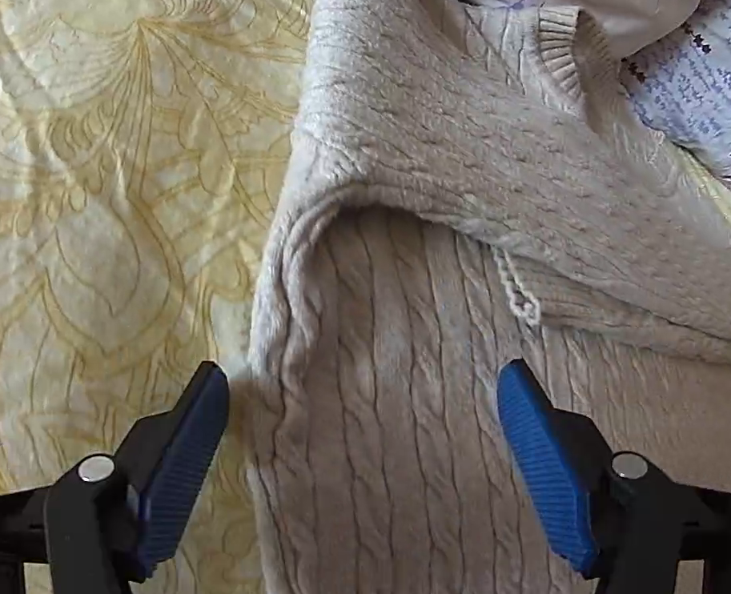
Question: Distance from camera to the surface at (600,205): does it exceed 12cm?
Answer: yes

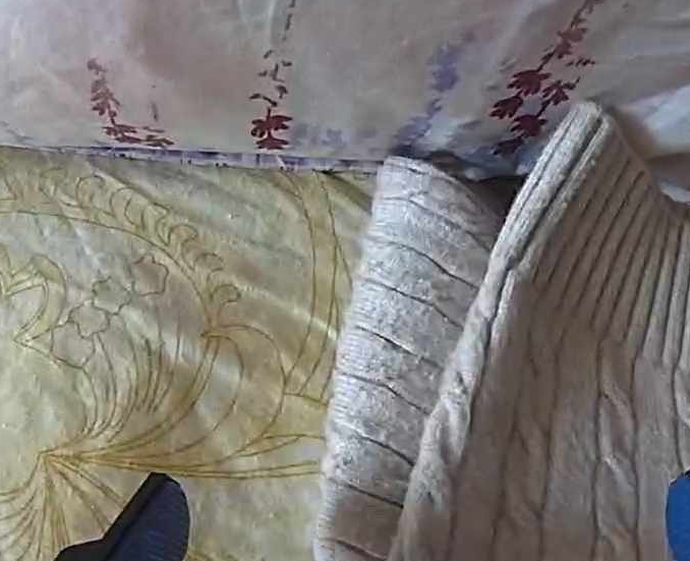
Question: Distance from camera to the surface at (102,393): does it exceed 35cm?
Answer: no

